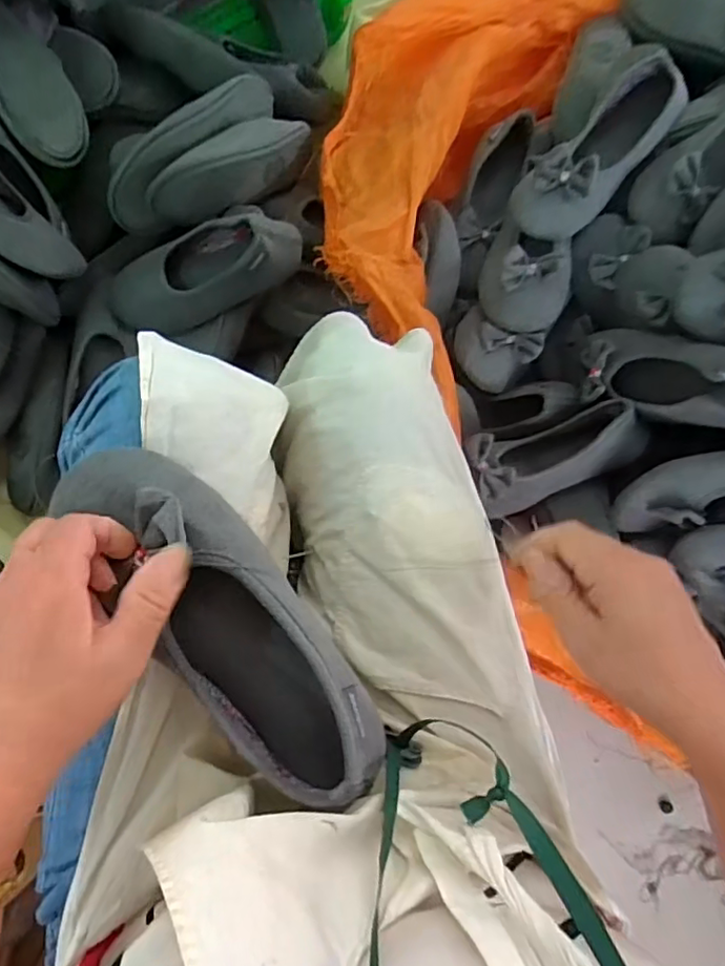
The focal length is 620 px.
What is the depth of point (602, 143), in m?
0.672
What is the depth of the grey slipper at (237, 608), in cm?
34.3
